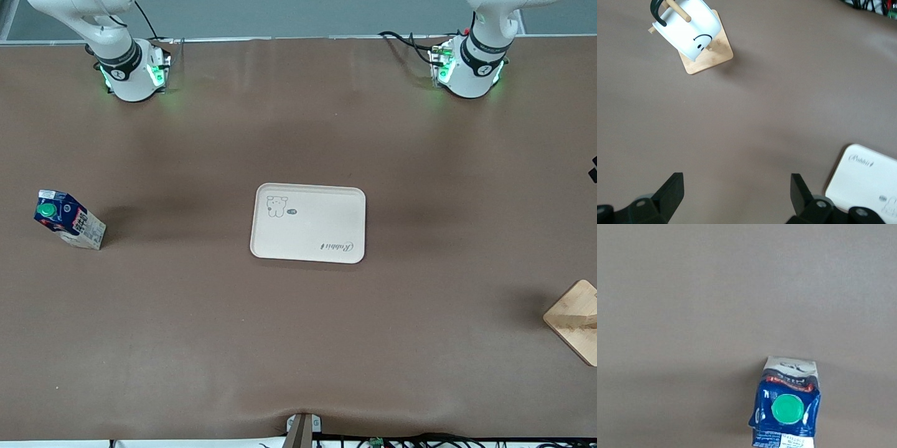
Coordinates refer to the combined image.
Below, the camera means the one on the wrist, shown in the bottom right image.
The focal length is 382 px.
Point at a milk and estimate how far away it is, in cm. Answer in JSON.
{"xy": [786, 406], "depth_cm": 40.7}
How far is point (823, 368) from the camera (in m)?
0.606
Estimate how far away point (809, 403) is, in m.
0.414
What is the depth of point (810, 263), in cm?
57.6
